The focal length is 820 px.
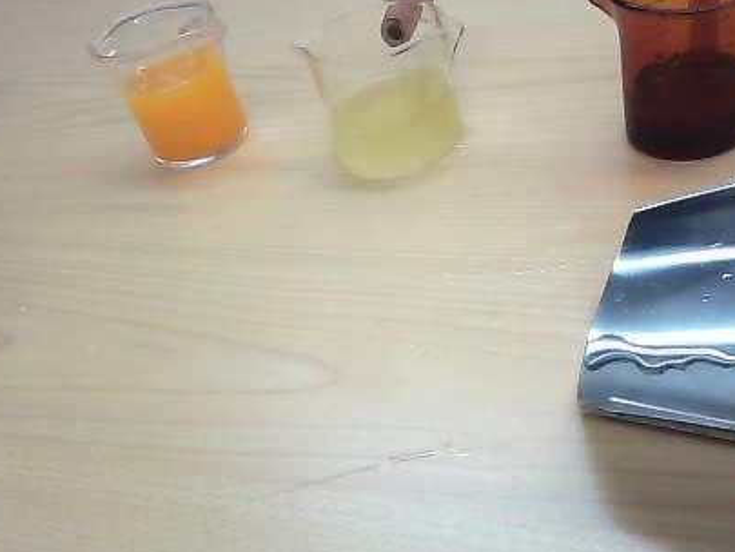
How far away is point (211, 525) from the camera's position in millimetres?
244

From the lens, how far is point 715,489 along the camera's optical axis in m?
0.21

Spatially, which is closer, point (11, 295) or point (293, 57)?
point (11, 295)

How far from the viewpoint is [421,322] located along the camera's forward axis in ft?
0.94

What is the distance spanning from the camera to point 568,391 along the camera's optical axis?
0.25m

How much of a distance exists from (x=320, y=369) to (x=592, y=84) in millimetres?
197

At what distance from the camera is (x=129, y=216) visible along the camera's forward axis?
15.67 inches

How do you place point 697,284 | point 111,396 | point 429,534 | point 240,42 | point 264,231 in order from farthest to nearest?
point 240,42
point 264,231
point 111,396
point 697,284
point 429,534

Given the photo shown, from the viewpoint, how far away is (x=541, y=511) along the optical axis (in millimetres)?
217

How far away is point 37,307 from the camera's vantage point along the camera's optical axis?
1.177 feet

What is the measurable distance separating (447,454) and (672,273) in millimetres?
92

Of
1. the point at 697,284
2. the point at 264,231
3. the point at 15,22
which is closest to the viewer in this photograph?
the point at 697,284

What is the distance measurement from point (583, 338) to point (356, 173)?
0.15 m

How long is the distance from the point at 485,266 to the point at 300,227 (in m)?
0.09

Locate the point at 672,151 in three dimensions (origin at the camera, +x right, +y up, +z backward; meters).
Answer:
(0.119, 0.049, -0.320)

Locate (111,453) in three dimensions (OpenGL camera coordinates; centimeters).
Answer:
(-8.5, -5.9, -27.9)

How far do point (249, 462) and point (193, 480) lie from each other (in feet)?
0.06

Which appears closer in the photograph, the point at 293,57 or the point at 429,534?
the point at 429,534

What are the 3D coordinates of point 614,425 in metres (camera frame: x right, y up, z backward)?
(0.071, -0.043, -0.232)

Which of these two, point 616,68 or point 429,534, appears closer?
point 429,534

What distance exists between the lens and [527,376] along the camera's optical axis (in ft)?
0.84

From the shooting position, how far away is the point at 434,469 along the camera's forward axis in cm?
23.7

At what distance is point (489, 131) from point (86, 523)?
232mm
